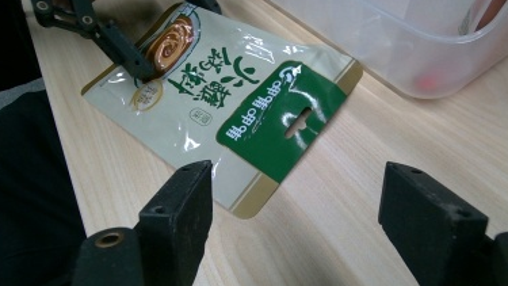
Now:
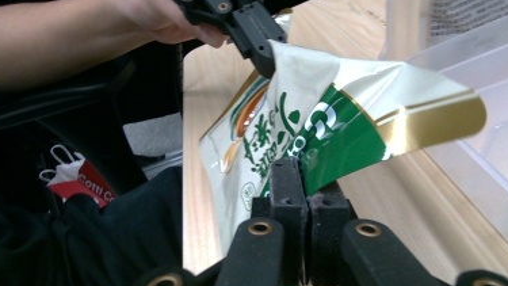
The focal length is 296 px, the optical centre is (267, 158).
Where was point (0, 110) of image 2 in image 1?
out of view
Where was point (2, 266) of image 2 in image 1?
out of view
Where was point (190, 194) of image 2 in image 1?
[57, 87]
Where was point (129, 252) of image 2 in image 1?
out of view
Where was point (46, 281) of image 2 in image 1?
out of view
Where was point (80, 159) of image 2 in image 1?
out of view
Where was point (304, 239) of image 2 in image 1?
on the gripper
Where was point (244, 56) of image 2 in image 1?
moved
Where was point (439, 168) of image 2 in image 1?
[290, 16]
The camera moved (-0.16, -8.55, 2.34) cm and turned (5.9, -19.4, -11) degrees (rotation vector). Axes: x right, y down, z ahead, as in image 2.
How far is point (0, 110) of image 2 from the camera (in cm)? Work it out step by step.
Same point in image 1: out of view, so can't triangulate
Estimated depth ≈ 36.3 cm
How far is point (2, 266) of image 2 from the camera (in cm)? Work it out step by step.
Same point in image 1: out of view, so can't triangulate
Estimated depth ≈ 24.2 cm
